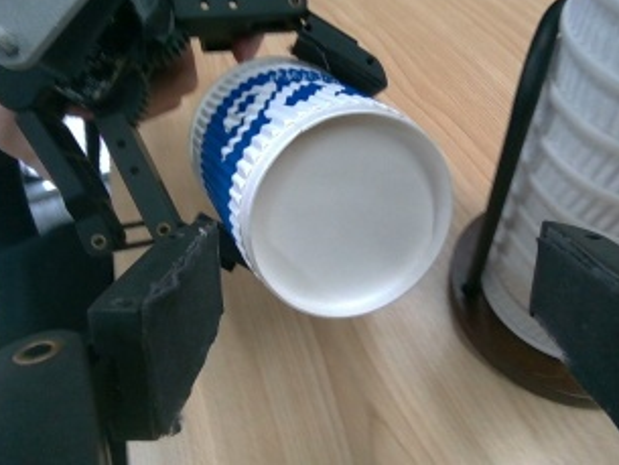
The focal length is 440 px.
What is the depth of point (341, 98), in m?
0.126
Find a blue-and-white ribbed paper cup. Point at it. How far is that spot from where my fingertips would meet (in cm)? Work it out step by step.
Where the fingertips would meet: pixel (373, 246), depth ≈ 11.2 cm
Blue-and-white ribbed paper cup: pixel (321, 171), depth ≈ 12.7 cm
Ahead = object depth - fingertip depth = 12.7 - 11.2 = 1.5 cm
Right of the fingertips ≈ -1.4 cm
Down from the fingertips ≈ -2.1 cm
Total distance = √(ahead² + right² + down²) = √(1.5² + (-1.4)² + (-2.1)²) = 2.9 cm
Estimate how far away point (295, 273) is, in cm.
13.4
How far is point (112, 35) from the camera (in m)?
0.152
